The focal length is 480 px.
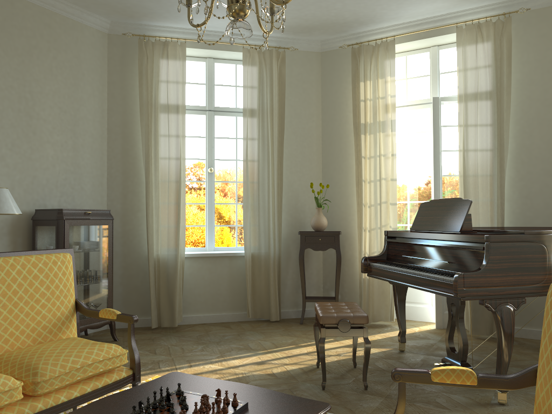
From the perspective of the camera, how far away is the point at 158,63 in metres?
5.66

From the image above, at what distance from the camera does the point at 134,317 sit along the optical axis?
2.83 metres

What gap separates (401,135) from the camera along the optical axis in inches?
240

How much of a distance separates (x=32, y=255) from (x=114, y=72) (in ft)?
11.3

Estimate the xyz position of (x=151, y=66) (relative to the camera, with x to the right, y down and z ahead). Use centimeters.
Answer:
(-147, -167, 566)

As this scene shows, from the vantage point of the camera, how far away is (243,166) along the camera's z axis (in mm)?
5876

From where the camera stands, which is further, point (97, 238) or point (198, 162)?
point (198, 162)

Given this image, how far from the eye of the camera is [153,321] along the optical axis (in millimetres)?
5504

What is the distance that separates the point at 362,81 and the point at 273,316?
3.08 meters

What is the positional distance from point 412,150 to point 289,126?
159cm

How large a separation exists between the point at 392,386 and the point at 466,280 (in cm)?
107

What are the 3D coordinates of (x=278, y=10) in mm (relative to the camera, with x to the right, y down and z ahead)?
(16, -1028, 2502)

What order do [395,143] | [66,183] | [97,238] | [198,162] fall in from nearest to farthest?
[97,238]
[66,183]
[395,143]
[198,162]

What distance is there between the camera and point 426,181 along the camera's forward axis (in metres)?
5.93

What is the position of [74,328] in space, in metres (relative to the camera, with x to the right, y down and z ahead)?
(-1.27, 0.77, 3.02)

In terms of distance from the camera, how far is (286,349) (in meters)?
4.66

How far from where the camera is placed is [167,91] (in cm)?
564

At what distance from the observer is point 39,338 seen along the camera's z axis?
2.80m

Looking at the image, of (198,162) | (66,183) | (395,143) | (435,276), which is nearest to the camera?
(435,276)

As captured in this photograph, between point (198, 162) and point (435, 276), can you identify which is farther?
point (198, 162)

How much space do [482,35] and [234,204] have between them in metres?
3.52

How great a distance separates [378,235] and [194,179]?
2.44 metres

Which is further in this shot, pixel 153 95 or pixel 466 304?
pixel 153 95
